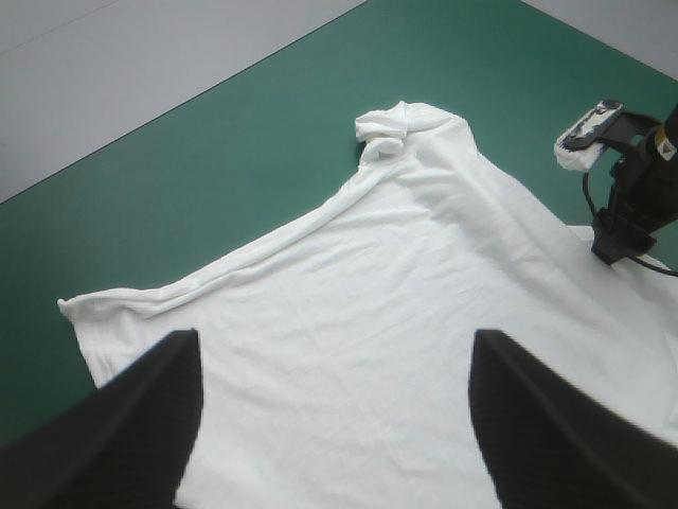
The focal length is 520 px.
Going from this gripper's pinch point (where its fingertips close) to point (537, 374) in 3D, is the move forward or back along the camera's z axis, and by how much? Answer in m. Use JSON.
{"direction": "back", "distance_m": 0.026}

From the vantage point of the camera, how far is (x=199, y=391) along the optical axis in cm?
11.9

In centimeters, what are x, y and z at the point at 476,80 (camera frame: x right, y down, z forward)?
(19.7, -20.7, 73.4)

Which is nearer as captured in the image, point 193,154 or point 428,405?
point 428,405

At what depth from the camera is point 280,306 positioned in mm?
537

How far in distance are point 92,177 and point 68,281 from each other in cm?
14.4

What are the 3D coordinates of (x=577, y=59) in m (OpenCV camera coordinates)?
(0.347, -0.241, 0.756)

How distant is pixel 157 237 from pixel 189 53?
331 mm

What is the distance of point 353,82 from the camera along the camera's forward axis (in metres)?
0.735

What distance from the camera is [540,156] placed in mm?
653

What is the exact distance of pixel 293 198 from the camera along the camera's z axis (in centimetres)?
62.0

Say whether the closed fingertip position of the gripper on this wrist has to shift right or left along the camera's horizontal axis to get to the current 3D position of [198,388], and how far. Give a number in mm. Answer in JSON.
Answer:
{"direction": "left", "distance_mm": 32}

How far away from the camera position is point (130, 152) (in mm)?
664

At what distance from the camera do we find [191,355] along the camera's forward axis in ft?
0.360

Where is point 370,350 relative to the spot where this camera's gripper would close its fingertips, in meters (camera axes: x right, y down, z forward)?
(0.033, 0.088, 0.391)

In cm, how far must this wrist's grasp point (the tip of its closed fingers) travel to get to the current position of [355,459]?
37.5

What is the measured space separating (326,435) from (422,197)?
0.937 ft

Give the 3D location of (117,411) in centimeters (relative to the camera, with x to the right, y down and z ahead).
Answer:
(-3.4, 2.8, 8.2)

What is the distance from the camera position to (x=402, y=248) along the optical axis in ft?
1.889

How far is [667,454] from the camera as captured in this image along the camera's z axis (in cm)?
7.1

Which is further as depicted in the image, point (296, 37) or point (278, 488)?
point (296, 37)

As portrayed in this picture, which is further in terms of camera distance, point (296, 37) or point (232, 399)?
point (296, 37)

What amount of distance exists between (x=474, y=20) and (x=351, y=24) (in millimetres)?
189

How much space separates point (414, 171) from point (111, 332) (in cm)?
37.9

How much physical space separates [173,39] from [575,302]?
66.7cm
